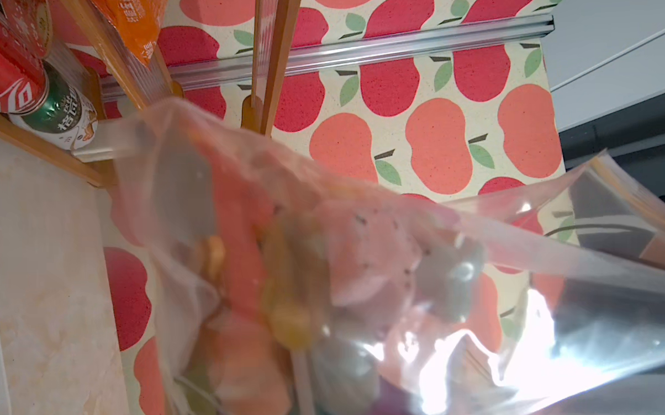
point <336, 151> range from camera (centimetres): 77.2
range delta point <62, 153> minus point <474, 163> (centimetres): -41.1
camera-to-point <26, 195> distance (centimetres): 37.1
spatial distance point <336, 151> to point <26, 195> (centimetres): 53.8
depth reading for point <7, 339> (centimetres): 29.3
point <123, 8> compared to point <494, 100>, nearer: point <123, 8>
